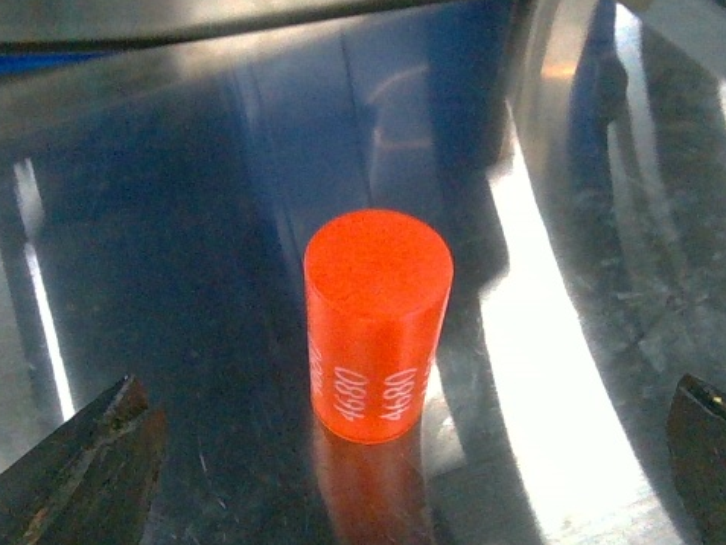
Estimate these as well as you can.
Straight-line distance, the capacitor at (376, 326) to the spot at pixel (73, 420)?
11.1 centimetres
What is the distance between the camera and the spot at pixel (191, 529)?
22.1 centimetres
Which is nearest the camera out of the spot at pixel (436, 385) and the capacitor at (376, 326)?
the capacitor at (376, 326)
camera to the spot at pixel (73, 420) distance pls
8.8 centimetres
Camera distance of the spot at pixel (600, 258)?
32.9 centimetres
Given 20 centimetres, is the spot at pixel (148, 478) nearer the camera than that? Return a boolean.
true
